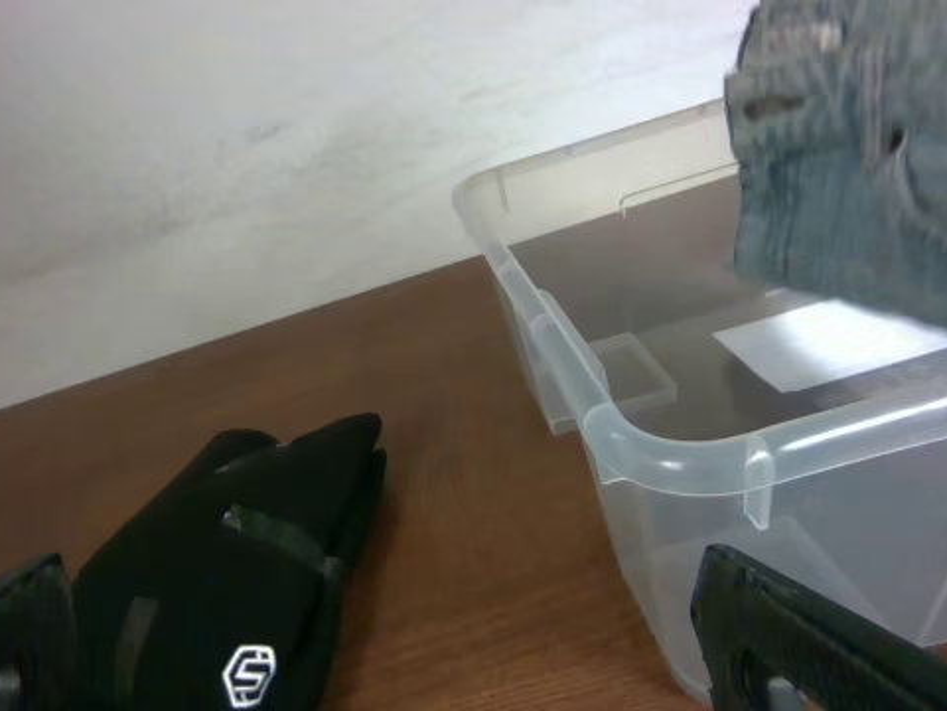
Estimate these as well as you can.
Q1. Hooking the white logo and towing it leftward across the picture would take it which way, toward the centre or away from the centre?
A1. Away from the centre

Q2. After a vertical flip (top swapped with bottom), which half of the image would the white logo be in, left or right?
A2. Left

